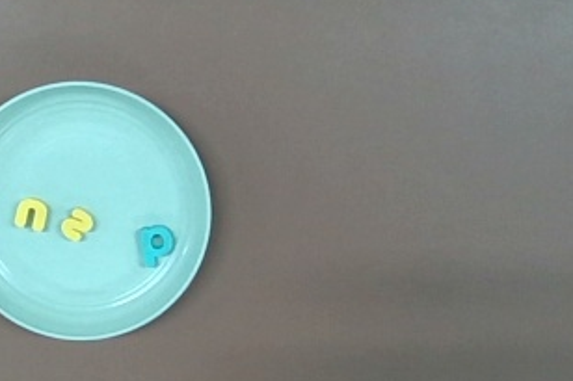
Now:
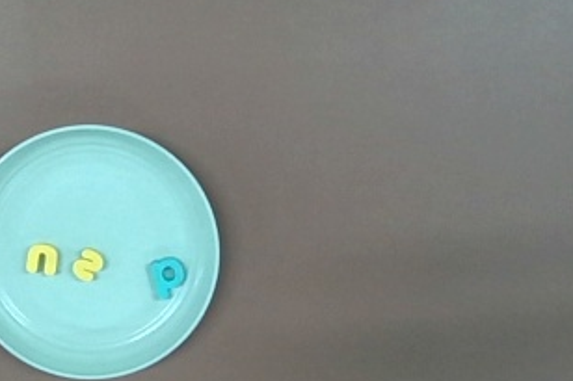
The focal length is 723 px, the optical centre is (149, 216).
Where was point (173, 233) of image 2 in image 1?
[166, 201]
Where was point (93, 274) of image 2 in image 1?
[82, 234]
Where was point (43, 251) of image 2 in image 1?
[33, 206]
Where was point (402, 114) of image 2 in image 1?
[408, 104]
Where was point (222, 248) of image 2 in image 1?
[213, 221]
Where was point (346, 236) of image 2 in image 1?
[340, 222]
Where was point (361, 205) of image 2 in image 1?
[358, 192]
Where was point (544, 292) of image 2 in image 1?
[530, 297]
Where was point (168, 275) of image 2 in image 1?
[156, 243]
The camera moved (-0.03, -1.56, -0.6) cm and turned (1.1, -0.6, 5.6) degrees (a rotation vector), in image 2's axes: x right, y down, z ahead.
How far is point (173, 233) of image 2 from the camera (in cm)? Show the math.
Same point in image 1: (166, 201)
Lens distortion: small
Without the rotation = (166, 201) rotated by (-1.1, 0.6, -5.6) degrees = (173, 213)
Disparity in y = 213 - 233 = -20 px
Pixels from centre = 213 - 216 = -3 px
Depth = (focal length * move down - pixels from centre * move ahead) / disparity = (723 * (-1.56) - (-3) * (-0.6)) / (-20) = (-1127.88 - 1.8) / (-20) = -1129.68 / (-20) = 56.5 cm
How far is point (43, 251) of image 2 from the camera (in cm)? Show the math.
Same point in image 1: (33, 206)
Lens distortion: small
Without the rotation = (33, 206) rotated by (-1.1, 0.6, -5.6) degrees = (41, 231)
Disparity in y = 231 - 251 = -20 px
Pixels from centre = 231 - 216 = 15 px
Depth = (focal length * move down - pixels from centre * move ahead) / disparity = (723 * (-1.56) - 15 * (-0.6)) / (-20) = (-1127.88 - (-9)) / (-20) = -1118.88 / (-20) = 55.9 cm
